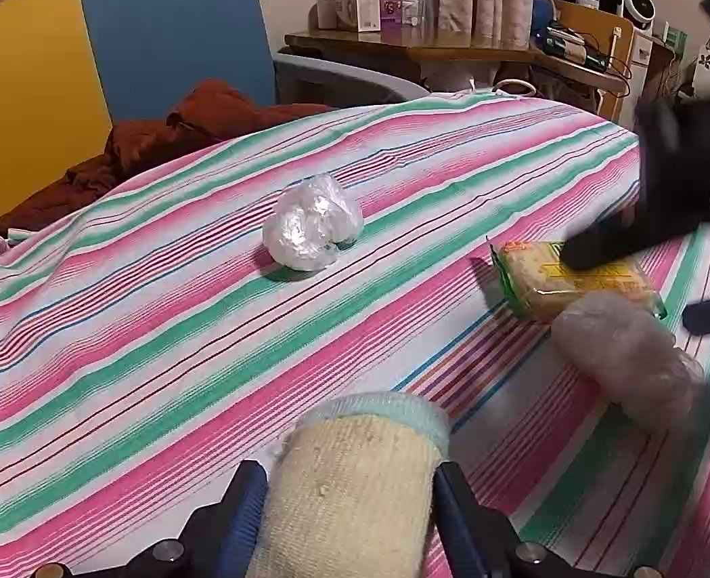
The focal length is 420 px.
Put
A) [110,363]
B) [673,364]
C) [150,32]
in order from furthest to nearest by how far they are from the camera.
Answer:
[150,32], [110,363], [673,364]

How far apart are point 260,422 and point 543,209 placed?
253 millimetres

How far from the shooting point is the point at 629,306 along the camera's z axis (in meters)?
0.158

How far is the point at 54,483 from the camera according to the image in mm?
126

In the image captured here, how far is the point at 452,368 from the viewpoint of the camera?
0.176 m

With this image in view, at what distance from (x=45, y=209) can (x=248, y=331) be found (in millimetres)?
616

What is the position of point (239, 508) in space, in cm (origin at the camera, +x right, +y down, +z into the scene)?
(-2.7, 5.0, 8.4)

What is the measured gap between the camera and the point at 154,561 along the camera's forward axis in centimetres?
6.1

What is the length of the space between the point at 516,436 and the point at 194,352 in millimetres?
147

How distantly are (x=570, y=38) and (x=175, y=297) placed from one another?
5.809 feet

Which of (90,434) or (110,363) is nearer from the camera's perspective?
(90,434)

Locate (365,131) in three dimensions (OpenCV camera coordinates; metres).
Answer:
(0.010, -0.152, 0.379)

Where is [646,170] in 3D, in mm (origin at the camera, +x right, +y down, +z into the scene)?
(78, -36, 90)

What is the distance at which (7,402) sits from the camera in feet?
0.507

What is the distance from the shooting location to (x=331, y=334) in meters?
0.193

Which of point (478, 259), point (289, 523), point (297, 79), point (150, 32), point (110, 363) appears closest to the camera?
point (289, 523)

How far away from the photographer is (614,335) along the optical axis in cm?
15.2

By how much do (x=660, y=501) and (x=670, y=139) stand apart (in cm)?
13.6

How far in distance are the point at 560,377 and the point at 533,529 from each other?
0.245 feet

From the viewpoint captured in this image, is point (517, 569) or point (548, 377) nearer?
point (517, 569)

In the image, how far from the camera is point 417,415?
0.117 m

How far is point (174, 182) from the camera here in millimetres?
319

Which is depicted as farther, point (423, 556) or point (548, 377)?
point (548, 377)
